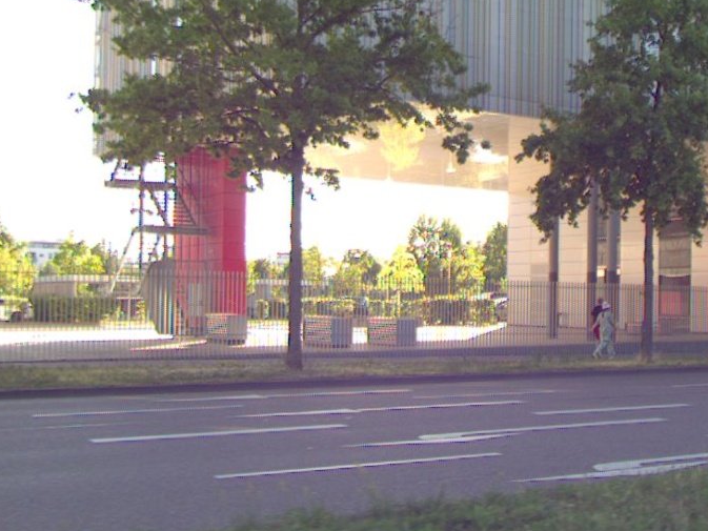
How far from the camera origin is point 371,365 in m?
21.0

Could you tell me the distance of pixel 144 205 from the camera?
43.3 metres

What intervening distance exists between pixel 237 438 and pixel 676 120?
1730 cm

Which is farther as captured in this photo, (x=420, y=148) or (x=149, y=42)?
(x=420, y=148)

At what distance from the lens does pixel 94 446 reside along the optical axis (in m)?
10.2

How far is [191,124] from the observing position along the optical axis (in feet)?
61.6

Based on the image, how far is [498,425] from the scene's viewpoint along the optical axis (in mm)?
12148

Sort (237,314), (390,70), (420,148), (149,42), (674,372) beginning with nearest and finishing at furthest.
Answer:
(149,42) < (674,372) < (390,70) < (237,314) < (420,148)

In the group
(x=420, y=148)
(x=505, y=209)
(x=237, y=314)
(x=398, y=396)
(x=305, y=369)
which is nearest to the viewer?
(x=398, y=396)

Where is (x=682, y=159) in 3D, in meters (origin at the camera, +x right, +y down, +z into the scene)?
(7.97, -2.48, 24.88)

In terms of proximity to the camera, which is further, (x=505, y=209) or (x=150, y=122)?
(x=505, y=209)

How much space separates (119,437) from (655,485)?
20.1 feet

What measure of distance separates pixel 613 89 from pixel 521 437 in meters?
14.7

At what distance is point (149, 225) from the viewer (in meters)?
39.1

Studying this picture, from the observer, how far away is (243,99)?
22375mm

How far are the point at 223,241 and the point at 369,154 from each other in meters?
7.52

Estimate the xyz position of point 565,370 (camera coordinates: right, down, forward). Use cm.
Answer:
(460, 219, 2222)

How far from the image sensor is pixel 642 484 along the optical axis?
22.4ft

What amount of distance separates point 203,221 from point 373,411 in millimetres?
27688

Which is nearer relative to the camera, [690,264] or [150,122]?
[150,122]

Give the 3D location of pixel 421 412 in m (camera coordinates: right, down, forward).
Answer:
(0.88, 1.85, 13.46)

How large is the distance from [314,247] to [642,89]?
157ft

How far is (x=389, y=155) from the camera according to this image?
4329 cm
